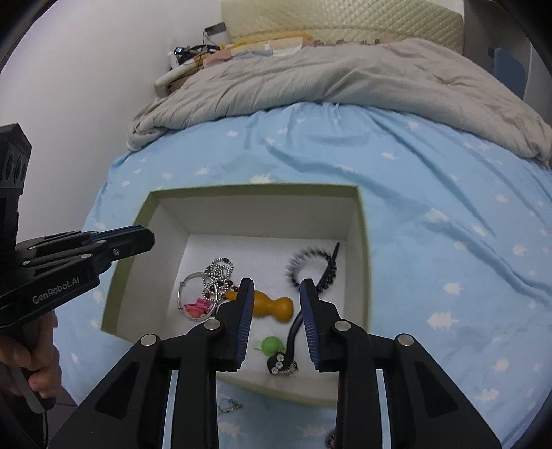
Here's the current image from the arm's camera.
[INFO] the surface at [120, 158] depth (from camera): 56.4 cm
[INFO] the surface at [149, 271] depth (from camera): 23.5 cm
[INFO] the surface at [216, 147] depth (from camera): 44.7 cm
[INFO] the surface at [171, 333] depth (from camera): 24.5 cm
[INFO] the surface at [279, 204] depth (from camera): 22.3 cm
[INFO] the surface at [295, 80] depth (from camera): 43.6 cm
